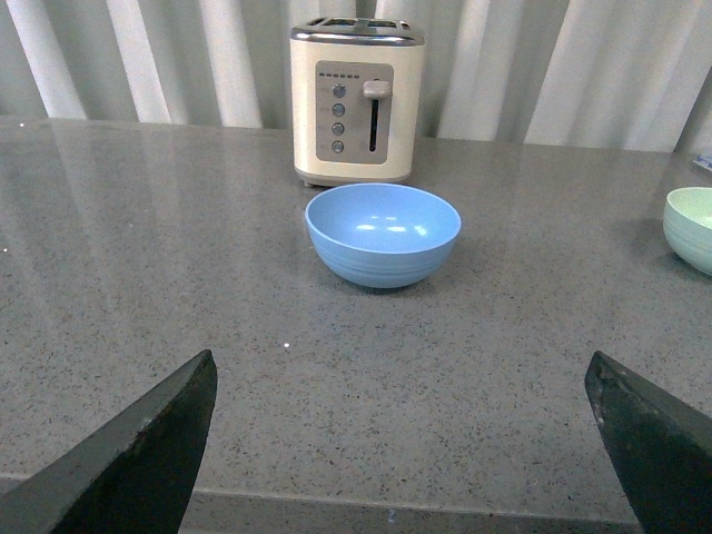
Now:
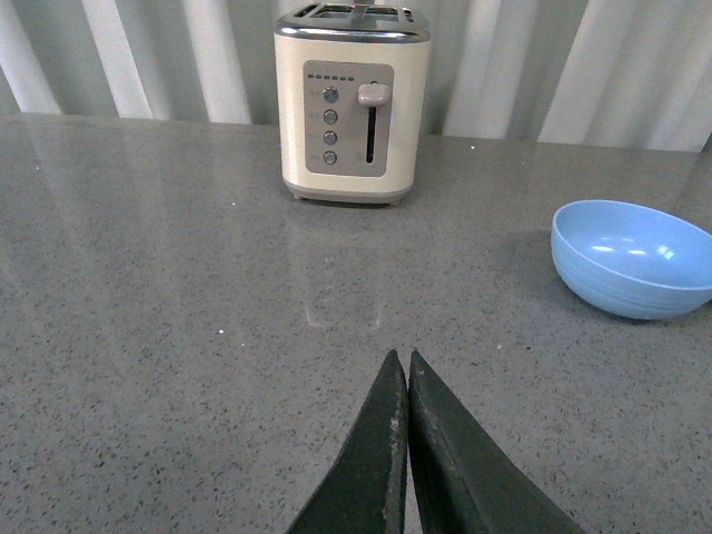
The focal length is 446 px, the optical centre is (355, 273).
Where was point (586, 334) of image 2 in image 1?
[562, 287]
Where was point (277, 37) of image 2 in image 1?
[292, 41]
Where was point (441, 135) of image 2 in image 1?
[435, 137]
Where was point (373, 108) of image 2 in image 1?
[375, 101]
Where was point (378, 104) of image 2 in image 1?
[380, 97]
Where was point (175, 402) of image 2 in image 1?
[212, 331]
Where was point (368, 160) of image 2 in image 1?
[371, 149]
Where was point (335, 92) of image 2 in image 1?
[343, 88]
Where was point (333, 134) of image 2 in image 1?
[340, 125]
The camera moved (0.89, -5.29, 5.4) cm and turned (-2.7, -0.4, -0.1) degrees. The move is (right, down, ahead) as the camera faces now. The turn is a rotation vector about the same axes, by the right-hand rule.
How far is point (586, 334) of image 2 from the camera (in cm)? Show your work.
Match in image 1: (562, 287)
Lens distortion: small
With the camera's turn undone = (562, 287) rotated by (2.7, 0.4, 0.1) degrees = (566, 266)
Shift in y = 266 - 334 = -68 px
Pixels from centre = 266 - 273 = -7 px
Depth = (focal length · move down - pixels from centre · move ahead) / shift = (446 · (-5.29) - (-7) · 5.4) / (-68) = (-2359.34 - (-37.8)) / (-68) = -2321.54 / (-68) = 34.1 cm
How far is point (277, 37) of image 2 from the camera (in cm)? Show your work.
Match in image 1: (292, 41)
Lens distortion: small
With the camera's turn undone = (292, 41) rotated by (2.7, 0.4, 0.1) degrees = (294, 14)
Shift in y = 14 - 37 = -23 px
Pixels from centre = 14 - 273 = -259 px
Depth = (focal length · move down - pixels from centre · move ahead) / shift = (446 · (-5.29) - (-259) · 5.4) / (-23) = (-2359.34 - (-1398.6)) / (-23) = -960.74 / (-23) = 41.8 cm
